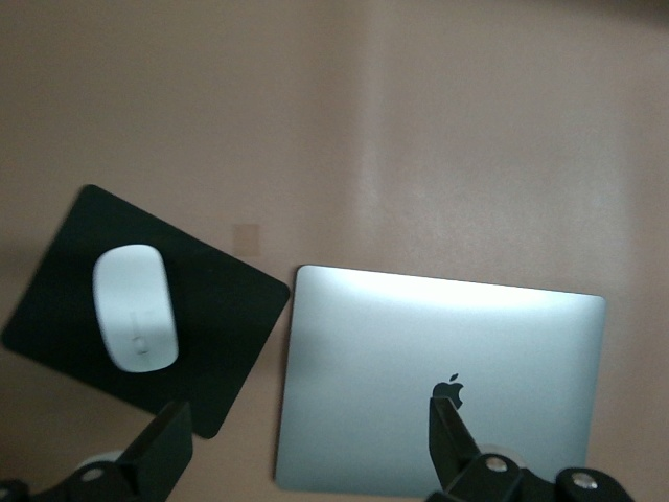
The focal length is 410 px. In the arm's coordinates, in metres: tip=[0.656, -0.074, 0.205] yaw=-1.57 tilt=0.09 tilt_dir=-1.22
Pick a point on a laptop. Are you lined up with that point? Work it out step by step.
Laptop: pixel (377, 337)
Spot straight below the gripper: (307, 311)
Offset right in the picture ~ 0.064 m
Offset up in the picture ~ -0.026 m
Picture right, in the arm's axes = (cos(yaw), sin(yaw)) = (cos(-1.57), sin(-1.57)) = (0.001, -1.000)
Picture up, in the arm's axes = (-sin(yaw), cos(yaw)) = (1.000, 0.001)
Move = offset right * picture right + offset up * picture up = 0.064 * (0.001, -1.000) + (-0.026) * (1.000, 0.001) = (-0.026, -0.064) m
New position = tip + move = (0.656, -0.074) + (-0.026, -0.064) = (0.630, -0.138) m
Length of the move = sqrt((-0.026)**2 + (-0.064)**2) = 0.069 m
Lined up (within 0.02 m)? 0.069 >= 0.02, so no
